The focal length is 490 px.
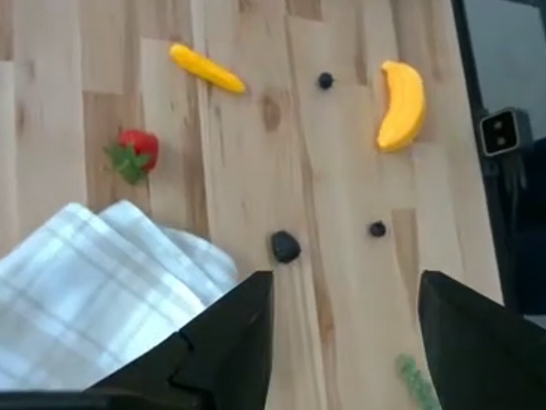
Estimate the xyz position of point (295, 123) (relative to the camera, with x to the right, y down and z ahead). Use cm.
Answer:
(2.1, -7.4, 44.4)

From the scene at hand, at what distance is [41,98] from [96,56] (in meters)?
0.053

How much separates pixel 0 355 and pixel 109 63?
22.1 centimetres

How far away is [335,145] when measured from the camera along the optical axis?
1.502 ft

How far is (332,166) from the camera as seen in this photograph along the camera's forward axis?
45.1 cm

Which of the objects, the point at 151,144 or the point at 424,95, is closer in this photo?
the point at 151,144

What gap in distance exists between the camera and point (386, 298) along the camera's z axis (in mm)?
447

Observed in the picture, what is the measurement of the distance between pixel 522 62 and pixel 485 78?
285 mm

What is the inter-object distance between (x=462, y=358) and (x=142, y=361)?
53 millimetres

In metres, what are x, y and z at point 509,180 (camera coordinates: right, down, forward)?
(0.259, -0.027, 0.512)

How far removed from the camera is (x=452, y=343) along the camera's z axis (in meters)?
0.085

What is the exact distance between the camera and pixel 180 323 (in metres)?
0.334

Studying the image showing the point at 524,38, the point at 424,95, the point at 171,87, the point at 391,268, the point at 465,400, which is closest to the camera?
the point at 465,400

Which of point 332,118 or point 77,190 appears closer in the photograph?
point 77,190

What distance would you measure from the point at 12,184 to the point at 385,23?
38.8cm

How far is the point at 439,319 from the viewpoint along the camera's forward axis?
0.299 feet

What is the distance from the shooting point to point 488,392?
72mm

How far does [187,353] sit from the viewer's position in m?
0.068

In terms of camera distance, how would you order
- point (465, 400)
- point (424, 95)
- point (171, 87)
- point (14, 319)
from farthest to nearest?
1. point (424, 95)
2. point (171, 87)
3. point (14, 319)
4. point (465, 400)

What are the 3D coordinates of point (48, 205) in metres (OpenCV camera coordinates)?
(-0.156, 0.001, 0.350)

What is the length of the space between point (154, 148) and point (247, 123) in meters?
0.093

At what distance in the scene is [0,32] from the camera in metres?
0.360
